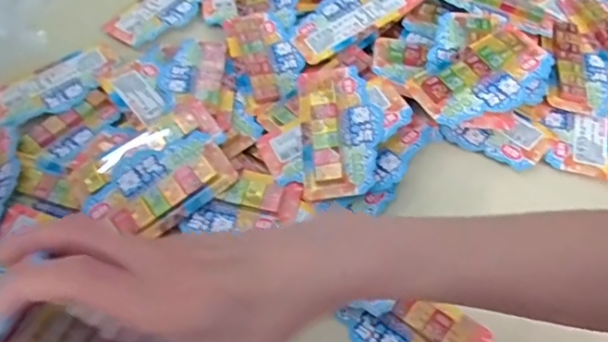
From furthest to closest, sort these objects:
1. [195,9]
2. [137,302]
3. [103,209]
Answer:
[195,9] → [103,209] → [137,302]

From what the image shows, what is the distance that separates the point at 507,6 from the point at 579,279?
417 millimetres

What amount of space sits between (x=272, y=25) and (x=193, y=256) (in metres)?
0.429

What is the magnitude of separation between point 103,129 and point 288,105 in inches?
7.71

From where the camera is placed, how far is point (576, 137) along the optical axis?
1.767 ft

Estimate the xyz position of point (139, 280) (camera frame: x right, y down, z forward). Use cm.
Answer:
(-7.4, 4.9, 23.9)

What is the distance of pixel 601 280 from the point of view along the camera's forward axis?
0.934 feet

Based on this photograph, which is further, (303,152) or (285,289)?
(303,152)

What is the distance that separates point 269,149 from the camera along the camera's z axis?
0.520 metres

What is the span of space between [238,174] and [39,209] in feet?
0.625

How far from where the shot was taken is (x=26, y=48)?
58.4 centimetres

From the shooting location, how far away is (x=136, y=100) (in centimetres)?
55.0

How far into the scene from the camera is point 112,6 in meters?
0.702

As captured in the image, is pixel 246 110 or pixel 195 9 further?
pixel 195 9

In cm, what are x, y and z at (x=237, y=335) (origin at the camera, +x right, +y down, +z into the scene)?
(-3.1, 7.7, 25.1)

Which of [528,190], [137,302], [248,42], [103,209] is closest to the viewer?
[137,302]

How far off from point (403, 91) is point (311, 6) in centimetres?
20.2

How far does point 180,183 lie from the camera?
48.5cm

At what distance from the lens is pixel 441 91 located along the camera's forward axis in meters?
0.507

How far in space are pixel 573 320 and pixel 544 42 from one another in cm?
38.7

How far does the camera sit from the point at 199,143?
0.504 m

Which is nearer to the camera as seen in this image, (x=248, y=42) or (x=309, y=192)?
(x=309, y=192)

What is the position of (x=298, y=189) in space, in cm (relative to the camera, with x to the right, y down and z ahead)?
(-0.5, 1.7, 49.7)
